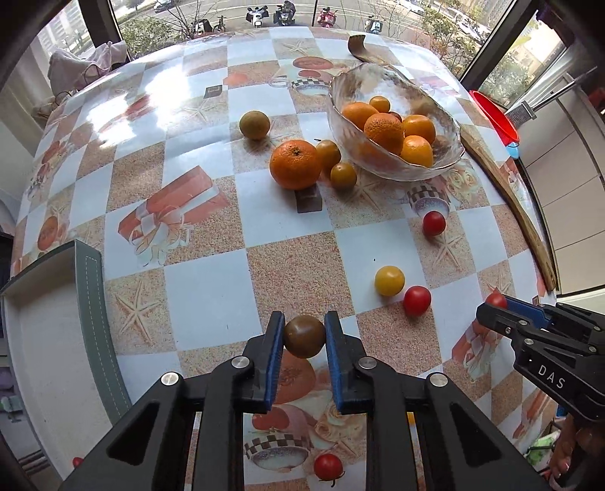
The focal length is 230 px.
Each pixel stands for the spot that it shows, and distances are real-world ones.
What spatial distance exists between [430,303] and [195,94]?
31.1 centimetres

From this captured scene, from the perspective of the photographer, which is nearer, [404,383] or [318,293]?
[404,383]

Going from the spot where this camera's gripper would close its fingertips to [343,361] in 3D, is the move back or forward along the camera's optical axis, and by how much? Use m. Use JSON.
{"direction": "back", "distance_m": 0.054}

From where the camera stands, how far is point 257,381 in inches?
2.68

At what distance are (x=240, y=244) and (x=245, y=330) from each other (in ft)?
0.20

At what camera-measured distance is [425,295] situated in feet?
0.49

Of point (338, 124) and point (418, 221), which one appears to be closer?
point (338, 124)

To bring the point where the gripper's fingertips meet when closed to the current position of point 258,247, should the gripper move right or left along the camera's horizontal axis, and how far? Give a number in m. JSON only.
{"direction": "left", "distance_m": 0.033}

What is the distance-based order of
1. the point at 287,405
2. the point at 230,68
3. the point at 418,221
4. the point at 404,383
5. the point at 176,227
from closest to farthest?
1. the point at 404,383
2. the point at 287,405
3. the point at 176,227
4. the point at 418,221
5. the point at 230,68

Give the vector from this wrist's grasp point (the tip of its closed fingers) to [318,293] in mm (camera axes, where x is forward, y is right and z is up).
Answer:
(30, 9, 10)

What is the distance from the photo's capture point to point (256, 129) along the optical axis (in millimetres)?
171

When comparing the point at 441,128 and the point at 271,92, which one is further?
the point at 271,92

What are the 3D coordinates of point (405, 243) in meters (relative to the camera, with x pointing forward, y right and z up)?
(0.177, 0.081, 0.012)

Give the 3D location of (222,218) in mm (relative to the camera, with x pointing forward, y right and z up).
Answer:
(166, -62, 30)

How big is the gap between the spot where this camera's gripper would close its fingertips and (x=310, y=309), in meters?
0.03

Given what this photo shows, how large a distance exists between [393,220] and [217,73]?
27.0cm

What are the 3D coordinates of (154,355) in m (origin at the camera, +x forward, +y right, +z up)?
(0.137, -0.113, -0.073)

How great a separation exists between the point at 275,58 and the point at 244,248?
0.867ft

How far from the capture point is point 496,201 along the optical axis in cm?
20.5

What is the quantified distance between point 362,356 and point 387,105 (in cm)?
22.4

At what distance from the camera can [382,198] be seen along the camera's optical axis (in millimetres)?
184

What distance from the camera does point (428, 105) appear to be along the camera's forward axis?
17.7 cm

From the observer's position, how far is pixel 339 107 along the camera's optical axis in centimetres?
17.4

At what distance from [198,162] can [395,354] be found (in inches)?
8.80

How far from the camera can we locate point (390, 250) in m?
0.17

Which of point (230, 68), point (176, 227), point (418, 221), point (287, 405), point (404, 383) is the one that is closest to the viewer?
point (404, 383)

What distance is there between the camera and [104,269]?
0.14m
